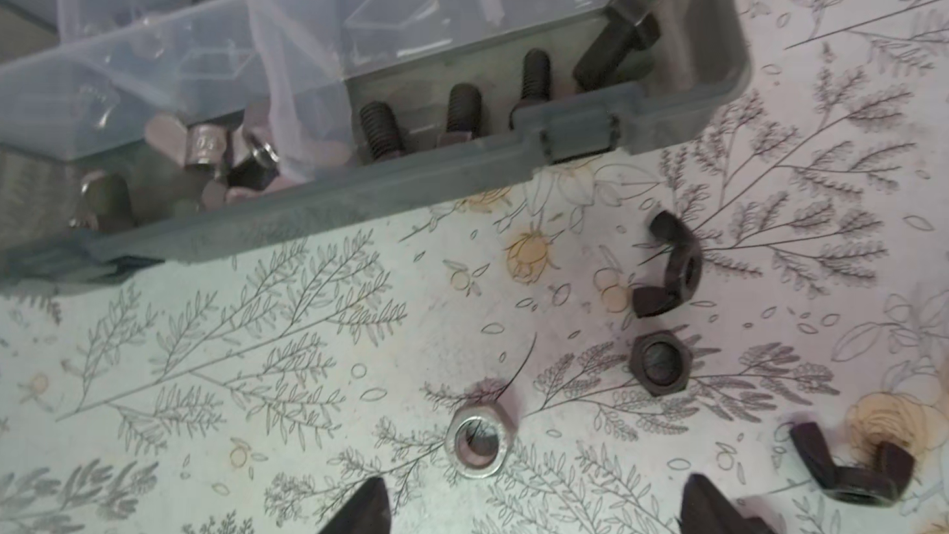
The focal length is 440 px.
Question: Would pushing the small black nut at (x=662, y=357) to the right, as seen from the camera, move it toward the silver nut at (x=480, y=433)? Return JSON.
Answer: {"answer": "no"}

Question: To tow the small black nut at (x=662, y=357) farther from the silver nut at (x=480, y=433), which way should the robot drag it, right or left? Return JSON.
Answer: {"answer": "right"}

